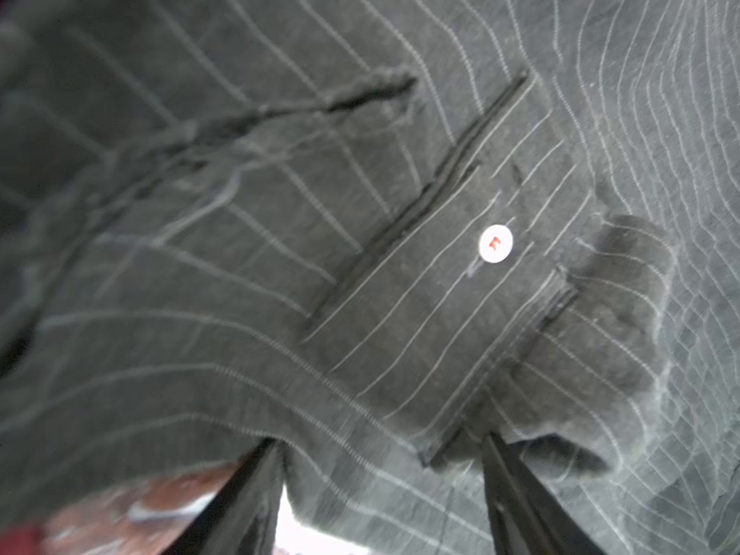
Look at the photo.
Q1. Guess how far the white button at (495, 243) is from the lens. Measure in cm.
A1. 10.4 cm.

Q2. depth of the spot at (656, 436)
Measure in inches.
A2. 8.0 in.

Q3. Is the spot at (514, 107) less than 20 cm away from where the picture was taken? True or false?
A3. True.

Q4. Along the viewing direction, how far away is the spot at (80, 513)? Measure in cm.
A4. 7.8 cm.

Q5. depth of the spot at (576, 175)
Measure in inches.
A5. 4.6 in.

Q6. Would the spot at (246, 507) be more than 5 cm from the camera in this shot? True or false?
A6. True.

